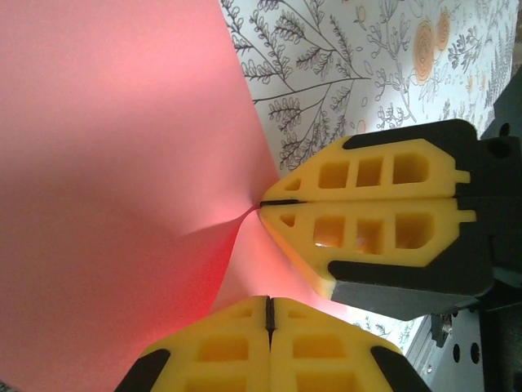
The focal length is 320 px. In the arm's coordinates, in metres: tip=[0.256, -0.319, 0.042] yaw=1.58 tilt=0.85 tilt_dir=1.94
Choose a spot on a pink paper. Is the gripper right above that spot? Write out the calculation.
Pink paper: at (136, 161)
Going straight down, the gripper lands at: (216, 286)
Offset right in the image ≈ -0.025 m
Offset up in the image ≈ 0.046 m
Image right, in the arm's axes = (cos(yaw), sin(yaw)) = (cos(1.58), sin(1.58)) = (-0.009, 1.000)
Image up, in the arm's axes = (-sin(yaw), cos(yaw)) = (-1.000, -0.009)
Move = offset right · image right + offset up · image up = -0.025 · (-0.009, 1.000) + 0.046 · (-1.000, -0.009) = (-0.046, -0.025) m
New position = tip + move = (0.256, -0.319) + (-0.046, -0.025) = (0.210, -0.344) m
Distance to move = √((-0.046)² + (-0.025)²) = 0.052 m
Lined up (within 0.02 m)? 0.052 ≥ 0.02, so no
